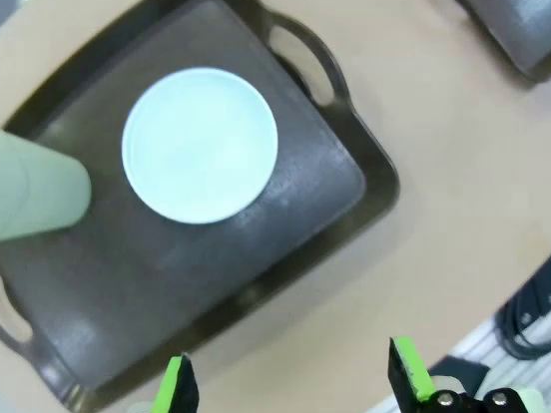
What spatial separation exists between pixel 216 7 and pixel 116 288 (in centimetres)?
27.8

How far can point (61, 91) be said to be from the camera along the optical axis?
0.298 m

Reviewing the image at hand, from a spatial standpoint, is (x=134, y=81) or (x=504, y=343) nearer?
(x=134, y=81)

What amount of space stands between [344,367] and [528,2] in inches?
17.87

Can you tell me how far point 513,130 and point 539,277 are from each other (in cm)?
27.7

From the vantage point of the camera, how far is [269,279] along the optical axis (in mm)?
297

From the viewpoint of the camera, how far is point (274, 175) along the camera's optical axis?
0.304 m

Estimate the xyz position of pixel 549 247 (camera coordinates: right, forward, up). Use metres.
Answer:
(0.295, 0.311, -0.041)

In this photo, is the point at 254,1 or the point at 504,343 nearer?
the point at 254,1

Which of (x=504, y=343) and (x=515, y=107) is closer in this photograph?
(x=515, y=107)

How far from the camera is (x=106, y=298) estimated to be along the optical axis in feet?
1.003

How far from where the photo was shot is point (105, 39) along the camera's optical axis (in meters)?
0.288

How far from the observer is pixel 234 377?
1.023ft

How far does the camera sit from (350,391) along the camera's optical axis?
1.026 feet

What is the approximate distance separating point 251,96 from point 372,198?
131mm

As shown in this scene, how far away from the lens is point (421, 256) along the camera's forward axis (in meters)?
0.311

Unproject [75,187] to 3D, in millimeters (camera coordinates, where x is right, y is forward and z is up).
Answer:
(-167, 273, 18)
